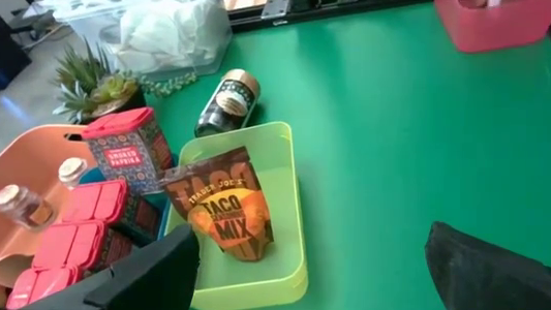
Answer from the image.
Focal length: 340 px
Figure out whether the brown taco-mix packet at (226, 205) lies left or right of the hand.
left
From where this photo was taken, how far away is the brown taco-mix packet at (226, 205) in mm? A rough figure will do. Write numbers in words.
two hundred ninety-eight millimetres
